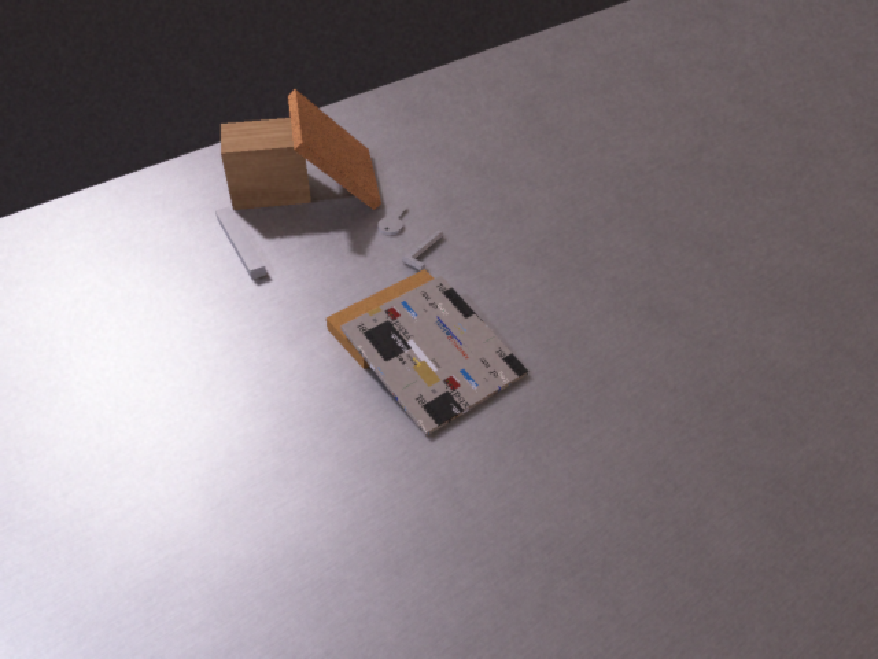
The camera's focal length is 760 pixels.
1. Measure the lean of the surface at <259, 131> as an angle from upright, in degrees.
90
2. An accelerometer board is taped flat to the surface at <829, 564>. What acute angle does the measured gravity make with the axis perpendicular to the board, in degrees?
0
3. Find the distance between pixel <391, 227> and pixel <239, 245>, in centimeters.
14.2
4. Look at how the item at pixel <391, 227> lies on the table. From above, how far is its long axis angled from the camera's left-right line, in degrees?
83
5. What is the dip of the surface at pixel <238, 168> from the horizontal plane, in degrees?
90
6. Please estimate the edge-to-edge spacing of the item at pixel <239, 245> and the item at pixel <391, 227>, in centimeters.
11.6
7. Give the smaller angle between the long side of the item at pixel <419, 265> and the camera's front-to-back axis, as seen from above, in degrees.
36
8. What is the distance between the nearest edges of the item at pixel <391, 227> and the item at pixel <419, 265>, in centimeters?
3.0
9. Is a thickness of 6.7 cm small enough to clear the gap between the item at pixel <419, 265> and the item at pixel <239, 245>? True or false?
True.
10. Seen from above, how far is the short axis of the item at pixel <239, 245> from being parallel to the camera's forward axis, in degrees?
61
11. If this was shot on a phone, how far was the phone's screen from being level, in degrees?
44
